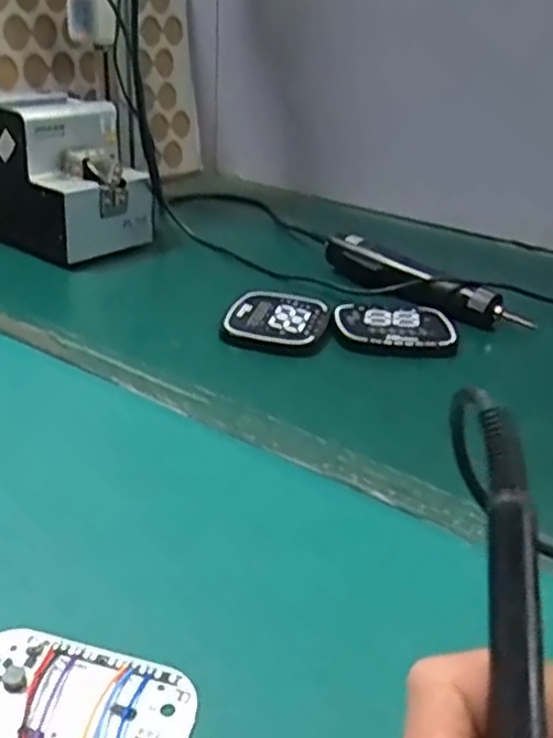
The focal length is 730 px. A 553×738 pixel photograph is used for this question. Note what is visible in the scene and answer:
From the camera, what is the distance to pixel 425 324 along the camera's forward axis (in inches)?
26.56

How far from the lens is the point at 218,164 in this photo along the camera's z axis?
1.182m

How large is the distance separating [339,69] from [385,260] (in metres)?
0.489

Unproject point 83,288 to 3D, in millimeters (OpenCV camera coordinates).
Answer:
(-201, -84, 755)

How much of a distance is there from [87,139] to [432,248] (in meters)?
0.452

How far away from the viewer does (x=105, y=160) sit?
778mm

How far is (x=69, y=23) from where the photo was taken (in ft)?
2.922

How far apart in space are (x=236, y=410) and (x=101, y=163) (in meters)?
0.385

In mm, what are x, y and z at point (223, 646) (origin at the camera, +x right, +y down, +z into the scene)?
(-26, 136, 353)

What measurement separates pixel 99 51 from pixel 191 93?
0.256m

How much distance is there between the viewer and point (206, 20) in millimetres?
1085

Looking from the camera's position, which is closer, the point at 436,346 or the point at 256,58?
the point at 436,346

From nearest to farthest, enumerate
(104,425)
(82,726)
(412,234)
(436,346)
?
1. (82,726)
2. (104,425)
3. (436,346)
4. (412,234)

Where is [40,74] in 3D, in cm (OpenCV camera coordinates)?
(-30.0, -37.4, 92.4)

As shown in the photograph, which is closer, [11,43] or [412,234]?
[11,43]

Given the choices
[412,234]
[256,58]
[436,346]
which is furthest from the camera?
[256,58]

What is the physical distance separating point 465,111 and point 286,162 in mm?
298

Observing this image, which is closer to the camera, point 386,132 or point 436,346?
point 436,346

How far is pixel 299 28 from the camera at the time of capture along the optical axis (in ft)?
3.662

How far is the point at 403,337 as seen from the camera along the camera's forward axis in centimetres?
63.6

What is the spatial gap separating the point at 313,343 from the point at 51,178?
1.104 ft

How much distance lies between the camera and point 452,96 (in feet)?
3.263

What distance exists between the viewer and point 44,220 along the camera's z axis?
751mm
